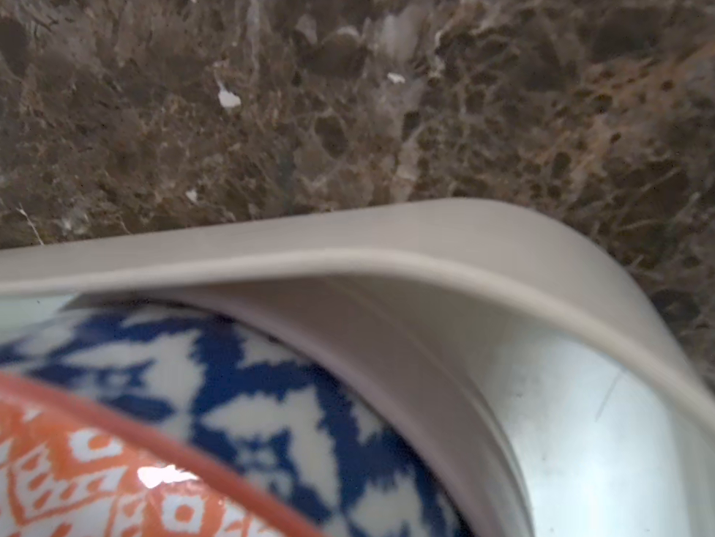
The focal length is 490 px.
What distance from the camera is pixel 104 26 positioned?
6.05 inches

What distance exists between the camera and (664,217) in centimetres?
10.7

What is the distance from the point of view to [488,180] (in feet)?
0.395

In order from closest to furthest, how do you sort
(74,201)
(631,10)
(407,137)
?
(631,10) → (407,137) → (74,201)

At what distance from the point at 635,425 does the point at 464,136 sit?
0.079 m

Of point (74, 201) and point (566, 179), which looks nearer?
point (566, 179)

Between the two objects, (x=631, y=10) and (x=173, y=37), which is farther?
(x=173, y=37)

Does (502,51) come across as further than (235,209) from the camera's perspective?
No

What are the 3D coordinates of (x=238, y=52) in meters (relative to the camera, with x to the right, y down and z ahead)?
(-0.032, -0.054, 0.138)

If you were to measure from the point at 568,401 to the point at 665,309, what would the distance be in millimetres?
31

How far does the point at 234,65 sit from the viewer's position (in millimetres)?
140

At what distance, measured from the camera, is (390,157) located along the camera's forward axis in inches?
5.06

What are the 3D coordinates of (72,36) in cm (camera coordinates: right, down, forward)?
(-8.8, -6.6, 16.0)

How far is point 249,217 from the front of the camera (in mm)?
151

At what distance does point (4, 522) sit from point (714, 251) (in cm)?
18.1

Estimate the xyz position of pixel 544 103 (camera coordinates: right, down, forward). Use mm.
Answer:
(42, -34, 111)

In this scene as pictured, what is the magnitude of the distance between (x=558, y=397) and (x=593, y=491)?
0.090 ft

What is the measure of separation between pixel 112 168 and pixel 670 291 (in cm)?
16.7

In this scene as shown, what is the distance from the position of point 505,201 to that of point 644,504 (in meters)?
0.082

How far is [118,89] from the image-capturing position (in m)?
0.158

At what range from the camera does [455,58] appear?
0.382ft

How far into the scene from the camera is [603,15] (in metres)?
0.103

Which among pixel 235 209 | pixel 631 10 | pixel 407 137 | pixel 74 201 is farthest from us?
pixel 74 201
